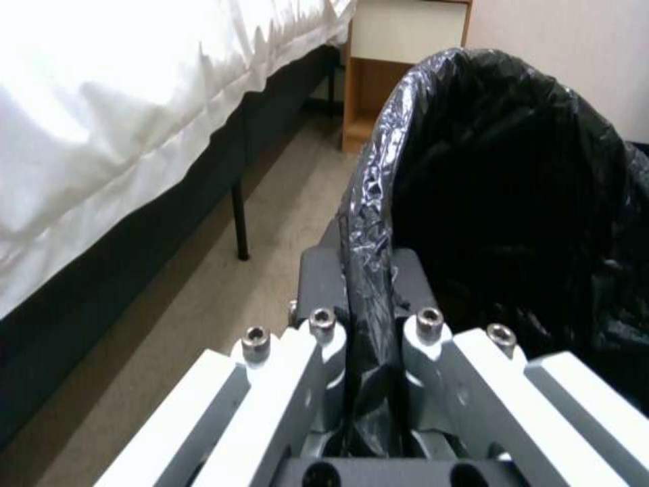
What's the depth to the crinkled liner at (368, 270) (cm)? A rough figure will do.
Somewhere near 10 cm.
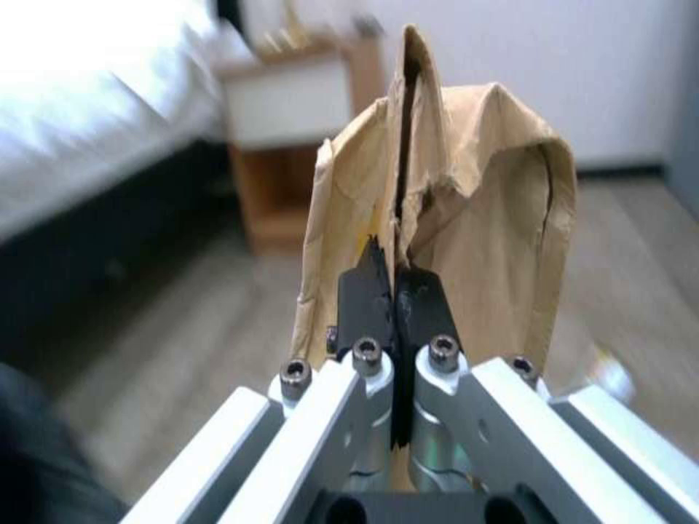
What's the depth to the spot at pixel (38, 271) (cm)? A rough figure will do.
Somewhere near 66 cm.
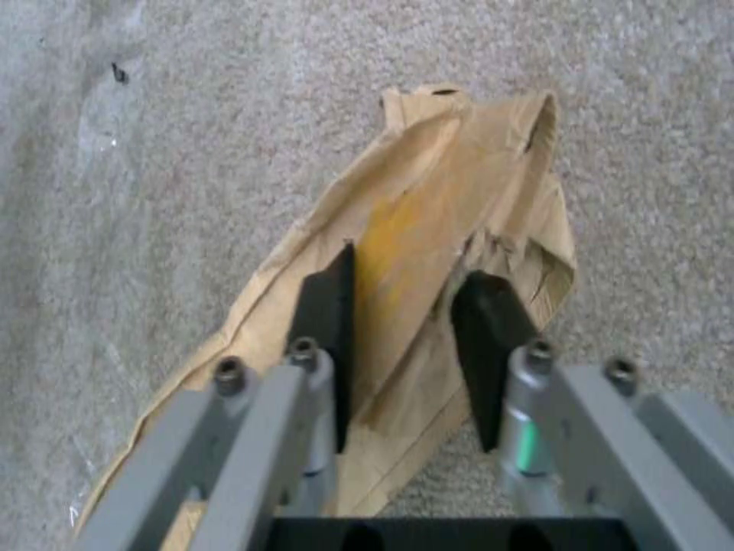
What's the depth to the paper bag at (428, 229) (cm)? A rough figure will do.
Somewhere near 12 cm.
